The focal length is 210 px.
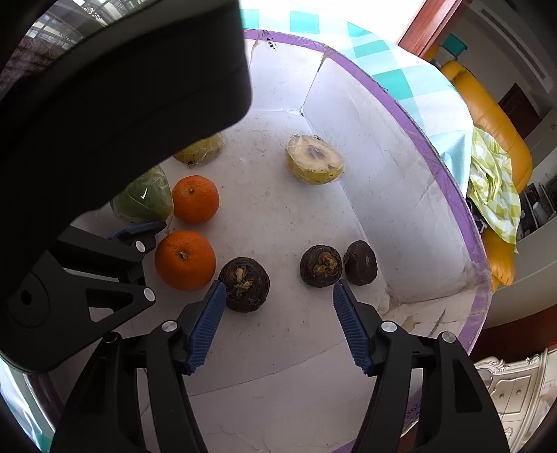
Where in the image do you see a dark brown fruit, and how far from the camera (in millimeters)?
(245, 284), 142 millimeters

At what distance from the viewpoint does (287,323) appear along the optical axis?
0.164m

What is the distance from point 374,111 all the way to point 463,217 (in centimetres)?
12.9

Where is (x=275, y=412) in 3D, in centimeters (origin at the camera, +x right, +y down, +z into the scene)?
(-0.4, 14.6, 12.9)

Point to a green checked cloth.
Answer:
[494,188]

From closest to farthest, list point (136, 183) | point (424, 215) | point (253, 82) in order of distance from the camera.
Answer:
1. point (136, 183)
2. point (424, 215)
3. point (253, 82)

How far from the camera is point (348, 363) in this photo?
0.160 meters

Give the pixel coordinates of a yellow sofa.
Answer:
(494, 115)

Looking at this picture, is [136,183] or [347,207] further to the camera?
[347,207]

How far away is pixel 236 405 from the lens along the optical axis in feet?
0.407

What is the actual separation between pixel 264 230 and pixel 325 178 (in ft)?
0.250

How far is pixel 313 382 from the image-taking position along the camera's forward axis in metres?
0.147

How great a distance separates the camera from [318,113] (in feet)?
0.804

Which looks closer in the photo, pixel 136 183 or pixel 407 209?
pixel 136 183

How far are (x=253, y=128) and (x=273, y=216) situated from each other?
122 mm

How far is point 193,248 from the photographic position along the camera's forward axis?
132 mm

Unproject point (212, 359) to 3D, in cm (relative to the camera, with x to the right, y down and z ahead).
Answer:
(-5.1, 9.6, 13.7)

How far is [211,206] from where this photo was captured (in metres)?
0.160

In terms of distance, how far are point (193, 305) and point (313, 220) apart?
0.148 metres

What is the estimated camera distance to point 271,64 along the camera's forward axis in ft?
0.658
